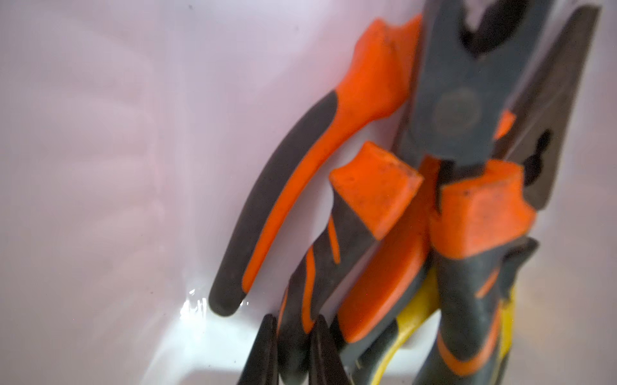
Quick one: the point at (236, 337) or the point at (221, 123), which is farther out from the camera? point at (236, 337)
Quick one: the point at (259, 14) or the point at (400, 367), which is farther out from the camera? point at (400, 367)
Quick one: the point at (536, 114) or the point at (191, 237), which is farther out from the camera? point at (191, 237)
How far off is the point at (536, 114) from the point at (221, 123), in mm? Digits only. 94
What's the depth of the point at (541, 98) in this frame, in mm? Digits only. 61
Please determine how far apart the point at (259, 14) and the point at (236, 337) are. I need it in mm. Digits only. 117
